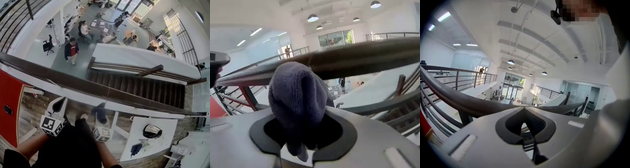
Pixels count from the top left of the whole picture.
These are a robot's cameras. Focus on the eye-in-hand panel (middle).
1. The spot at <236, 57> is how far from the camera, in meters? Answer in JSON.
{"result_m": 3.998}
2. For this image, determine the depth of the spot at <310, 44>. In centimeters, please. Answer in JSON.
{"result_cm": 616.1}
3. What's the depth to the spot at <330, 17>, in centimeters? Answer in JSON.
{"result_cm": 458.2}
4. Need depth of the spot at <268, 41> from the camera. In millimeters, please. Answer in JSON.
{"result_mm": 4330}
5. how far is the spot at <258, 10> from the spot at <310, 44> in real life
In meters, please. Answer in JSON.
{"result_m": 5.190}
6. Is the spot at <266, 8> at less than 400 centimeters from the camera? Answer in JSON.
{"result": true}
